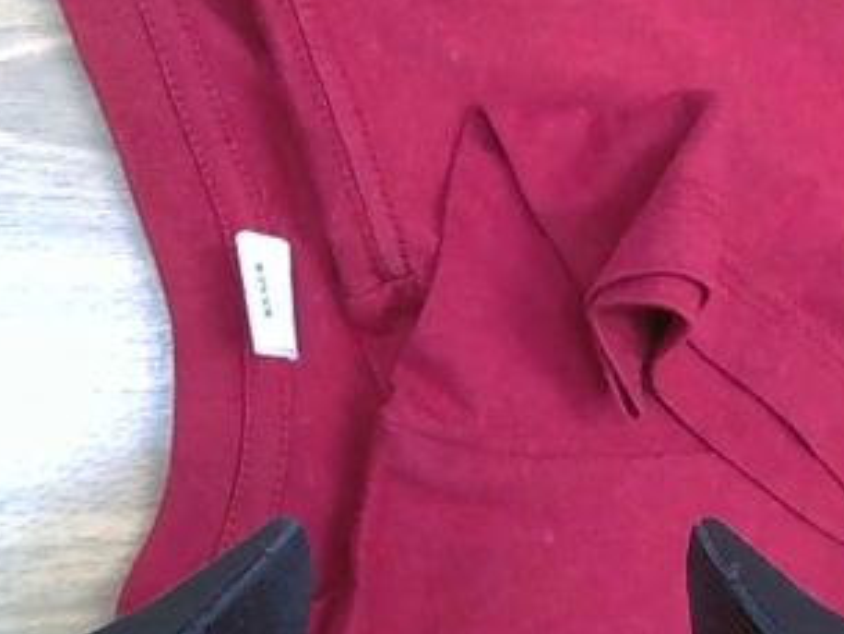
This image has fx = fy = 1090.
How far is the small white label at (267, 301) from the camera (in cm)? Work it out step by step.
Real size ≈ 2.7 cm
Endpoints: (261, 235), (272, 356)
Size in pixels = √((272 - 261)² + (356 - 235)²) = 121 px
Depth = focal length · real size / size in pixels = 1090 · 2.7 / 121 = 24.3 cm
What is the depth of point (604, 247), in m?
0.269
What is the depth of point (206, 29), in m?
0.242
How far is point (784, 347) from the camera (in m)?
0.280
